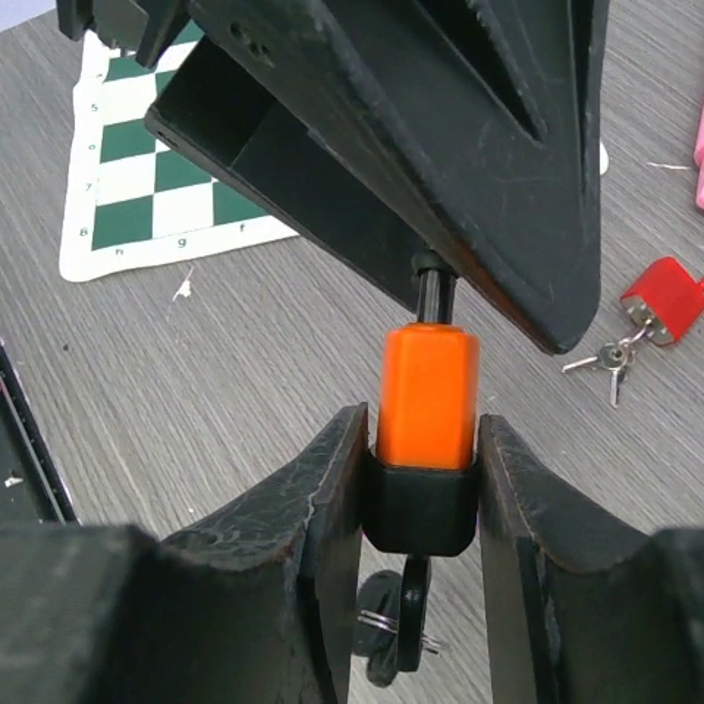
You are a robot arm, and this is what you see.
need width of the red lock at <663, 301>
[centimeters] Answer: 3.5 centimeters
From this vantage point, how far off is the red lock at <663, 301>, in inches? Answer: 12.1 inches
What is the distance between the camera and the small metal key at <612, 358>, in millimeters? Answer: 320 millimeters
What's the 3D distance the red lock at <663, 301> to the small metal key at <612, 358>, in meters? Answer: 0.037 meters
